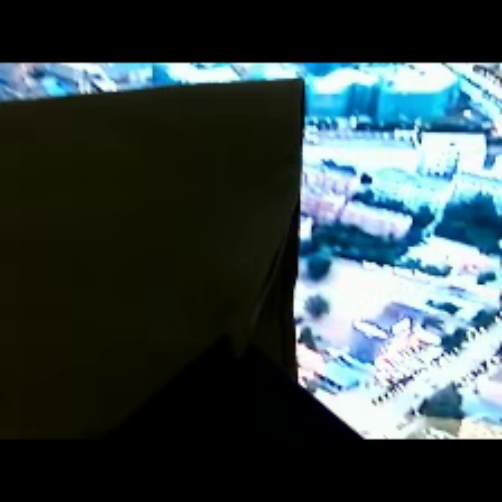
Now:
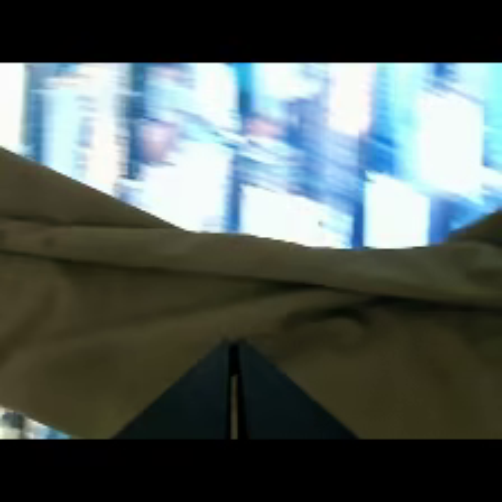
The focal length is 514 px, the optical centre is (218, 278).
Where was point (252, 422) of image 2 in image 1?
on the gripper
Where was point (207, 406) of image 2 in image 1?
on the gripper
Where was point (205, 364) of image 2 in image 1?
on the gripper
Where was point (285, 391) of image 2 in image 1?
on the gripper
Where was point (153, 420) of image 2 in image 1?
on the gripper
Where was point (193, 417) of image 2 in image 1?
on the gripper
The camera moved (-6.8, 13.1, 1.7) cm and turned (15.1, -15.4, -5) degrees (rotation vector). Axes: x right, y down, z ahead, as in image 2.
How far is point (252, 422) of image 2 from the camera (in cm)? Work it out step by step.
Match in image 1: it moves with the camera, so can't triangulate
Depth by eye ≈ 12.8 cm
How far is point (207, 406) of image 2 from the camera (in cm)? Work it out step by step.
Match in image 1: it moves with the camera, so can't triangulate
Depth by eye ≈ 14.4 cm
